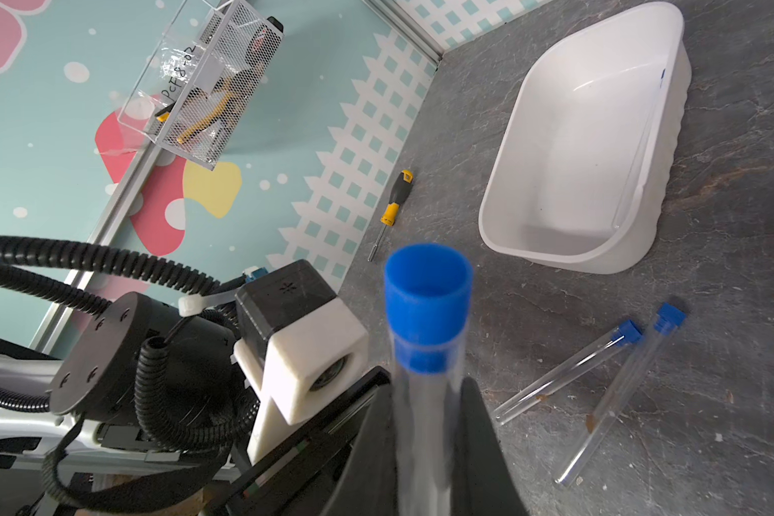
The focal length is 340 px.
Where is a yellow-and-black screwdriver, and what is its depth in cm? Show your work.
Location: (404, 181)
Endpoints: (370, 261), (409, 170)
Span in the image = √((409 - 370)² + (261 - 170)²) = 99 px
True span ≈ 18.4 cm
Depth = focal length · true span / span in the image = 340 · 18.4 / 99 = 63.2 cm
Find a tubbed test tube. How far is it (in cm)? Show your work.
Location: (670, 318)
Endpoints: (557, 482), (675, 308)
Span in the image = √((675 - 557)² + (482 - 308)²) = 210 px
True span ≈ 16.0 cm
Depth = focal length · true span / span in the image = 340 · 16.0 / 210 = 25.9 cm
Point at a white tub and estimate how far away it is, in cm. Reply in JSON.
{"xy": [579, 176], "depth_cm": 37.5}
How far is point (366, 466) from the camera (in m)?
0.066
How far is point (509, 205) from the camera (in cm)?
39.8
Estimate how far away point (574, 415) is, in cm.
28.5
